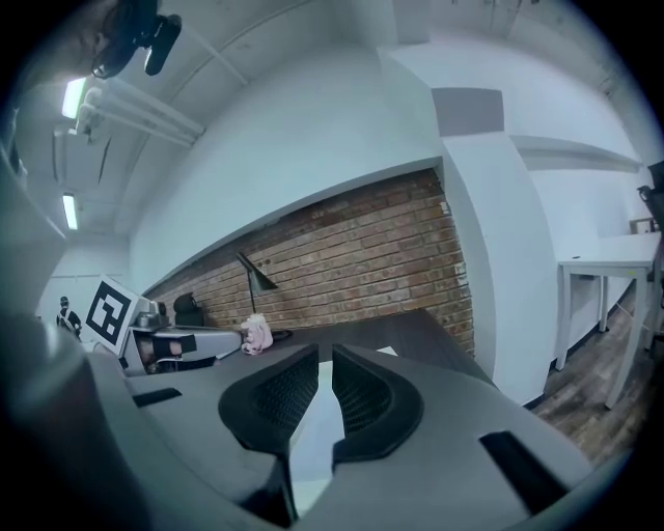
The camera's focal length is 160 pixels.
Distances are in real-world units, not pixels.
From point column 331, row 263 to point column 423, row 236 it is 487 mm.
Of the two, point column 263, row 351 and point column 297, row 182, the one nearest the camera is point column 263, row 351.
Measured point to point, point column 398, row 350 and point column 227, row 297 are 1207 mm apart.
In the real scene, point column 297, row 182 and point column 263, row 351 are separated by 839 mm, point to point.
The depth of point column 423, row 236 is 686 mm.
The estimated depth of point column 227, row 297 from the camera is 1095 mm.
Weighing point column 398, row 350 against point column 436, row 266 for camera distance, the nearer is point column 398, row 350.
